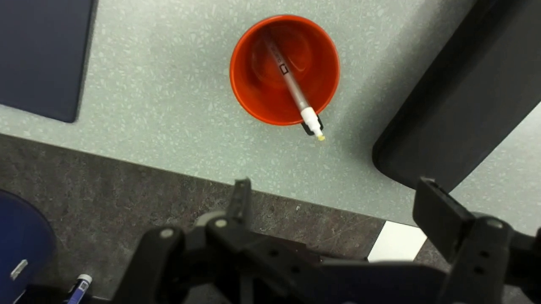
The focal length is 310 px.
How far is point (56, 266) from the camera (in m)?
1.481
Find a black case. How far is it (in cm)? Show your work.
Position in the image: (456, 101)
Edges: (431, 64), (516, 126)
Span in the image = sqrt((516 - 431)^2 + (126 - 64)^2) = 105 px
Real span: about 9.9 cm
Distance from the camera = focal length * real span / span in the image = 310 * 9.9 / 105 = 29.2 cm
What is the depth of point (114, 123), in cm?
35.6
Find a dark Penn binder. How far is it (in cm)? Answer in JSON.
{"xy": [42, 55], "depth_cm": 31.3}
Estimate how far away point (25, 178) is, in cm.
125.5
